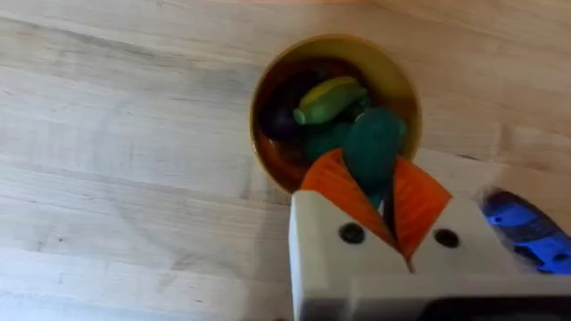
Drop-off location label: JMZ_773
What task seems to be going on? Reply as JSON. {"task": "moving a dark green object at the bowl with a gripper"}
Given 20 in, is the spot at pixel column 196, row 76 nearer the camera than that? yes
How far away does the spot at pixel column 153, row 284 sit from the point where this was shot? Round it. around 14 in
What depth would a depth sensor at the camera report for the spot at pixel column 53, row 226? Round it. around 13 in
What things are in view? A yellowish-brown bowl holding toy vegetables, a white gripper with orange fingers, a dark green object, a blue and black item and a wooden surface are in view.
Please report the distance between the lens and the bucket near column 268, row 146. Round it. around 14 in
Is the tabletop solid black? No, it's light wood.
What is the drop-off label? The drop-off label is JMZ_773.
